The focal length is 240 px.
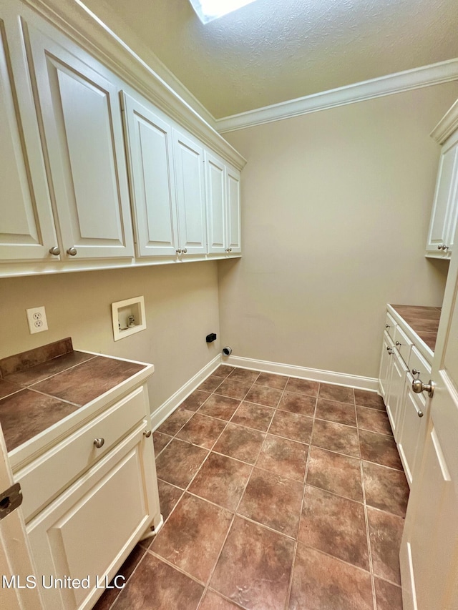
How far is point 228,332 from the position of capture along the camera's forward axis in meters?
3.02

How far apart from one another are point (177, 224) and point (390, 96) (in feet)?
6.71

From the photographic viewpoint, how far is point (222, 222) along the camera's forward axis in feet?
7.40

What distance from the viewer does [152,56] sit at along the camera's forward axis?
168 cm

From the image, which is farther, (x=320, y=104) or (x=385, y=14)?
(x=320, y=104)

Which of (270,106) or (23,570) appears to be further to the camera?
(270,106)

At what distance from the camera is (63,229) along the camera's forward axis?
0.96 metres

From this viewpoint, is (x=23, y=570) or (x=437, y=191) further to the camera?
(x=437, y=191)

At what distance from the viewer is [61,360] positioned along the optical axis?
121 centimetres

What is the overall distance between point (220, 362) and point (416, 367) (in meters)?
2.13

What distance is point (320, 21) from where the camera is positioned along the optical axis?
1477 mm

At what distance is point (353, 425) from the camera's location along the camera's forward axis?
78.3 inches

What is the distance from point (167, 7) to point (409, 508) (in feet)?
9.13

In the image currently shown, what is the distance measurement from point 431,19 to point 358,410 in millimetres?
2748

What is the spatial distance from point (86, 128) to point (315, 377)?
108 inches

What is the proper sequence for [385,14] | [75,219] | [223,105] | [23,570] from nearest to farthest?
[23,570] → [75,219] → [385,14] → [223,105]

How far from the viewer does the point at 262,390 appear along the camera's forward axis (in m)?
2.52

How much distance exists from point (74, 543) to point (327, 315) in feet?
7.82

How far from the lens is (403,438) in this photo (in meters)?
1.55

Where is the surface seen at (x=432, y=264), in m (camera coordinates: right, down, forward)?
(1.74, -0.35, 2.08)

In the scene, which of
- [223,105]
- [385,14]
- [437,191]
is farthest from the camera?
[223,105]

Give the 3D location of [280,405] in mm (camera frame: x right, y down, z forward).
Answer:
(484, 935, 2271)

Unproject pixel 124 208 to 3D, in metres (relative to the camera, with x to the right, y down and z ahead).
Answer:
(-0.53, -0.49, 1.23)
